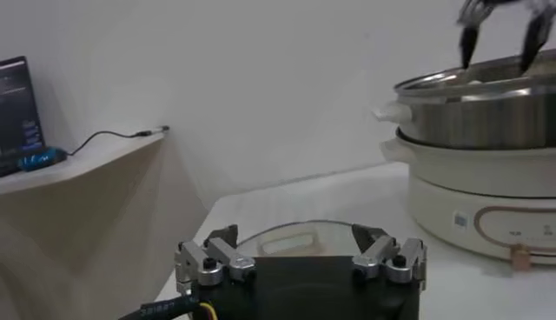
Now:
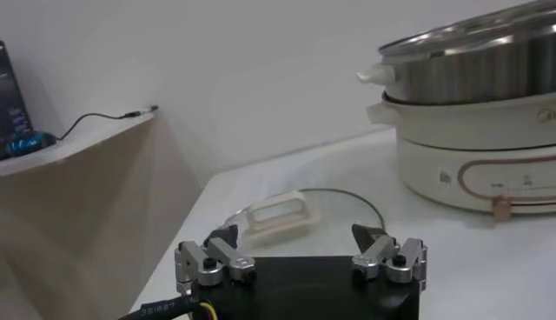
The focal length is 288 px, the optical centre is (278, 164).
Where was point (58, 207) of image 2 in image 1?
[59, 221]
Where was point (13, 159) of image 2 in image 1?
[24, 174]
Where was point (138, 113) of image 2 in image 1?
[149, 133]
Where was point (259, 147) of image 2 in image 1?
[266, 172]
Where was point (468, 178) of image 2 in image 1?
[485, 223]
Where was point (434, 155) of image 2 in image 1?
[450, 197]
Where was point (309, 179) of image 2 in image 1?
[317, 209]
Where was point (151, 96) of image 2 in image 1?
[163, 117]
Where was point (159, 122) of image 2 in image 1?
[169, 142]
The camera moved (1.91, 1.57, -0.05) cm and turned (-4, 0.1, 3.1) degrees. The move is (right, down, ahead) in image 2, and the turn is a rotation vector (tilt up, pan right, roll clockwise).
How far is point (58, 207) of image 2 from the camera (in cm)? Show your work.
In image 1: (59, 221)
Lens distortion: small
Without the rotation = (59, 221) rotated by (4, -0.1, -3.1) degrees = (64, 212)
Disparity in x = 64 - 58 = 6 px, too small to triangulate
Estimated depth ≈ 90.0 cm
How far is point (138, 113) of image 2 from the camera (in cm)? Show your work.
In image 1: (149, 133)
Lens distortion: small
Without the rotation = (149, 133) rotated by (4, -0.1, -3.1) degrees = (145, 120)
Disparity in x = 145 - 138 = 7 px, too small to triangulate
Estimated depth ≈ 73.2 cm
